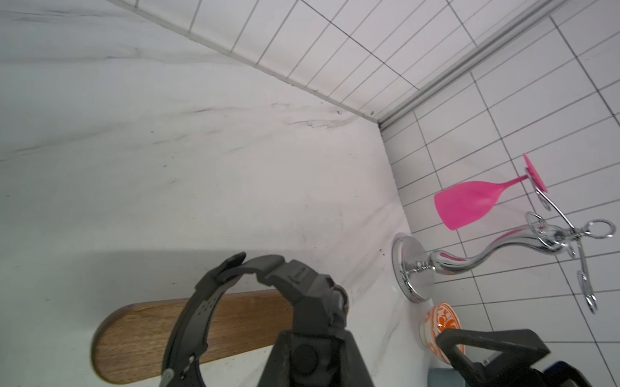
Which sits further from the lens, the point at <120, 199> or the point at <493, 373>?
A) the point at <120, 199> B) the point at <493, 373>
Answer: A
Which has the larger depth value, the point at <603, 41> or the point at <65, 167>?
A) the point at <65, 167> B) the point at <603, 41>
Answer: B
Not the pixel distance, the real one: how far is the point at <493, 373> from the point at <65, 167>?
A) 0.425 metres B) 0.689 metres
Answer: A
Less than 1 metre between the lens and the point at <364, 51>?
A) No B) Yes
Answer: B
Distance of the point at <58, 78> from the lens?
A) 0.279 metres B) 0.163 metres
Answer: A
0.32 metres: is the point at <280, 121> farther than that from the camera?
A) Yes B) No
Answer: A
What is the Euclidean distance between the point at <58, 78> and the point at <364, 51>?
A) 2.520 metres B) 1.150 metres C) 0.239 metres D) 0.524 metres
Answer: D
